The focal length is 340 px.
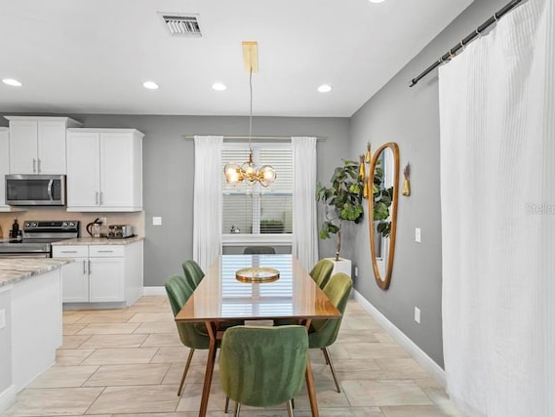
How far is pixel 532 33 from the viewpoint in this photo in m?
1.59

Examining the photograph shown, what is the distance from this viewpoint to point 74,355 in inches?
119

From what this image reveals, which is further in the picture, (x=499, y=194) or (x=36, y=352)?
(x=36, y=352)

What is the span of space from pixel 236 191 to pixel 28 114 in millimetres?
3114

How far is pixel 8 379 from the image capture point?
226 cm

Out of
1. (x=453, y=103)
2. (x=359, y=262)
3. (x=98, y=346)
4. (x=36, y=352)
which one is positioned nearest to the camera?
(x=453, y=103)

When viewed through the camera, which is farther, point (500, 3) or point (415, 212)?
point (415, 212)

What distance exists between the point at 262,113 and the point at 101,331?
11.3 feet

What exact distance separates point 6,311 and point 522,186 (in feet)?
10.4

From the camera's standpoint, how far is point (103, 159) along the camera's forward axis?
14.8 ft

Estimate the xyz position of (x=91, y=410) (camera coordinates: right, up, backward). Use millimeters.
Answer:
(-1241, -1344, -2230)

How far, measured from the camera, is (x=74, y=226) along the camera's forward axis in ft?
15.6

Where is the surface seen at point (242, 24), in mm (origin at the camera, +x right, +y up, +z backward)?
(-262, 1362, -2511)

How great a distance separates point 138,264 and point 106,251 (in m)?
0.61

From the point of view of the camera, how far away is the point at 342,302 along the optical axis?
233cm

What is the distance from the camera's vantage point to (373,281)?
4.15 m

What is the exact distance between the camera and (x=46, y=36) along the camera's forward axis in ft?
8.73

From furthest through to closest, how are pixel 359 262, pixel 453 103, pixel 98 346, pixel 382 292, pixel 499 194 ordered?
pixel 359 262 > pixel 382 292 > pixel 98 346 > pixel 453 103 > pixel 499 194

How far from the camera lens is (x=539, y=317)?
155cm

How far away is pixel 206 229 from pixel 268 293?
278 centimetres

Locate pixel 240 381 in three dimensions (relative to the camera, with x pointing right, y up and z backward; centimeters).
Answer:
(-18, -85, -166)

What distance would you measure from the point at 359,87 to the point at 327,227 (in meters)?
1.87

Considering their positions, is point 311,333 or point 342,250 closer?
point 311,333
